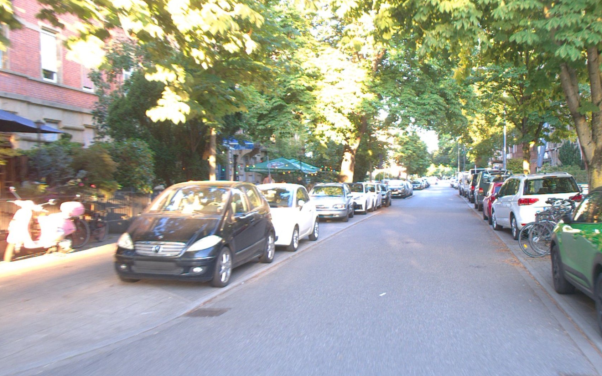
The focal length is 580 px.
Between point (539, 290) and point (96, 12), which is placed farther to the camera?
point (539, 290)

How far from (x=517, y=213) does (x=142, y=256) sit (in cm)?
1018

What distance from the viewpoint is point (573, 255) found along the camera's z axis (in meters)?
7.32

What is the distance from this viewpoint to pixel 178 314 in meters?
7.20

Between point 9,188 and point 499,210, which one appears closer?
point 9,188

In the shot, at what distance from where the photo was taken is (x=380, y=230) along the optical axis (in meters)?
16.9

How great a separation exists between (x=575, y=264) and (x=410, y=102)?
24.2 metres

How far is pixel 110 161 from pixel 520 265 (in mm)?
10251

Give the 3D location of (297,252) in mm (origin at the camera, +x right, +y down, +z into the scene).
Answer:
(-83, 1360, 12807)

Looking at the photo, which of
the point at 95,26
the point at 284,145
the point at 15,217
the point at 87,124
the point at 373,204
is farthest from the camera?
the point at 284,145

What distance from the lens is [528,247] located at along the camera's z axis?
11.5 metres

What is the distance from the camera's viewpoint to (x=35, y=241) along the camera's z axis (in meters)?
11.7

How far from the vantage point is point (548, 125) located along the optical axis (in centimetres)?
2425

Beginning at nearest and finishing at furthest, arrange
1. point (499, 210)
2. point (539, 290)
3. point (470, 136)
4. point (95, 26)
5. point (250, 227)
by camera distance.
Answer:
point (95, 26) < point (539, 290) < point (250, 227) < point (499, 210) < point (470, 136)

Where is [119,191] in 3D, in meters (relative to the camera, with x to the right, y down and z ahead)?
(-5.27, 0.10, 16.90)

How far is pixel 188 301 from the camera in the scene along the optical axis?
7880 millimetres

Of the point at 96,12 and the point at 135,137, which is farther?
the point at 135,137

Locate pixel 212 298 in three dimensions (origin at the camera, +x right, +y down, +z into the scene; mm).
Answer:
(-1257, 1494, 8217)

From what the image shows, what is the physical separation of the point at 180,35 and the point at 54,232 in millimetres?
4846

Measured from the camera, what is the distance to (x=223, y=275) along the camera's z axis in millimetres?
8905

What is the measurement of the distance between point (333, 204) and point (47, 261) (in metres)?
12.1

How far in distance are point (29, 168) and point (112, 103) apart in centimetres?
922

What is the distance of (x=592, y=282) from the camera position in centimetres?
652
